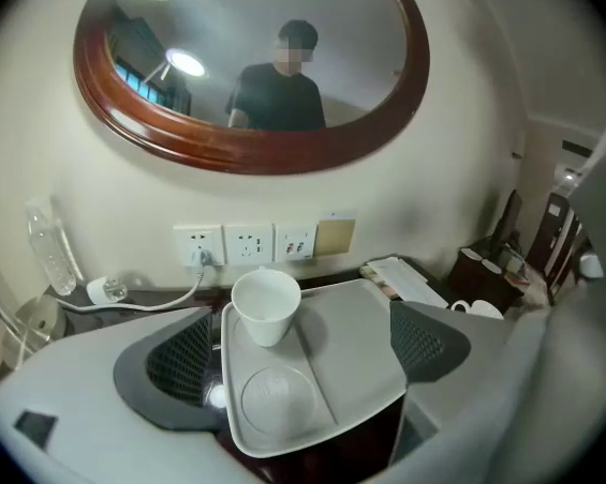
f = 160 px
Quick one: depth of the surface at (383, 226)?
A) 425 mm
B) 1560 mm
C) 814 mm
A)
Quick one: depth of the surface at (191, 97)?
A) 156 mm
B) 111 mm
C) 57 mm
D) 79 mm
A)
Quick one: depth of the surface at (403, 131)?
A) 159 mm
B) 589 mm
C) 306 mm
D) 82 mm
C)
